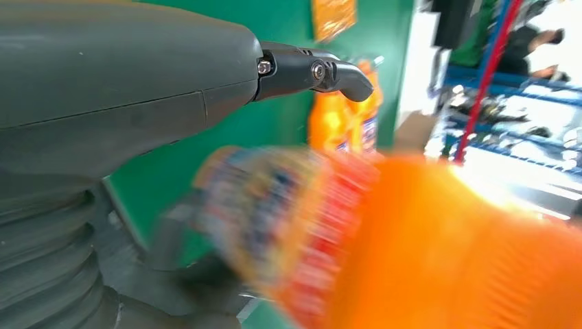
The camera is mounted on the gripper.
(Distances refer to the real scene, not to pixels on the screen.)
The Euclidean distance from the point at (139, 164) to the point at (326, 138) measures 283 millimeters.
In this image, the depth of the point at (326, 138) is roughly 478 millimeters.
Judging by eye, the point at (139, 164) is 284 millimeters from the camera.
